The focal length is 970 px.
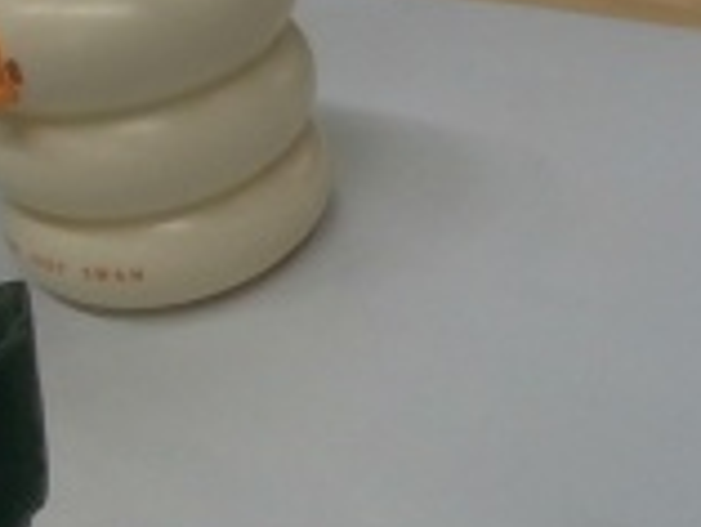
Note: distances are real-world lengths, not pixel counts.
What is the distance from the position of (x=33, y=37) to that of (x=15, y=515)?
179 millimetres

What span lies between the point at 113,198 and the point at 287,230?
0.053 m

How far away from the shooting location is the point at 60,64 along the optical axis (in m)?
0.238

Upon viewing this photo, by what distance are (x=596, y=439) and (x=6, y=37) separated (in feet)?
0.559

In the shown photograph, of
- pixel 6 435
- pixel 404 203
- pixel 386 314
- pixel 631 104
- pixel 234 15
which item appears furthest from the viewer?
pixel 631 104

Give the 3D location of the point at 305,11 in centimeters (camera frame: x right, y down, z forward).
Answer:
(-2.0, -11.9, 46.1)

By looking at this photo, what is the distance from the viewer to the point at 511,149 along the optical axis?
339 millimetres

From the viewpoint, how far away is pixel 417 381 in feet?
0.833

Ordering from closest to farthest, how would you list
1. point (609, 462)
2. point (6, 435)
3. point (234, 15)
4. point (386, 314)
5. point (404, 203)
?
point (6, 435) < point (609, 462) < point (234, 15) < point (386, 314) < point (404, 203)

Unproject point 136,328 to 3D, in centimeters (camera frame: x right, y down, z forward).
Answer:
(-6.2, 1.9, 28.6)

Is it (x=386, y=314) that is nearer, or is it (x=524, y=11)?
(x=386, y=314)

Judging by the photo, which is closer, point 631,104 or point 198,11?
point 198,11

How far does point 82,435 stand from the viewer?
0.255 meters

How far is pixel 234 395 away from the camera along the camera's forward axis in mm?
259

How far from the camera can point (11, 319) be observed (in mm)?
80

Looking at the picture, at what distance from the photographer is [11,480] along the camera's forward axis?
0.259 feet

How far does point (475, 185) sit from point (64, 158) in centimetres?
13.4

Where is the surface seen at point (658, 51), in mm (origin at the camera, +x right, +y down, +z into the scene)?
(124, -86, 384)

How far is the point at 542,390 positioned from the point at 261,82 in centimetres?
11.1

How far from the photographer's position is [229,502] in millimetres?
230

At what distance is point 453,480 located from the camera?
8.91 inches

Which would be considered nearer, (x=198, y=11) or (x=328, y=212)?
(x=198, y=11)
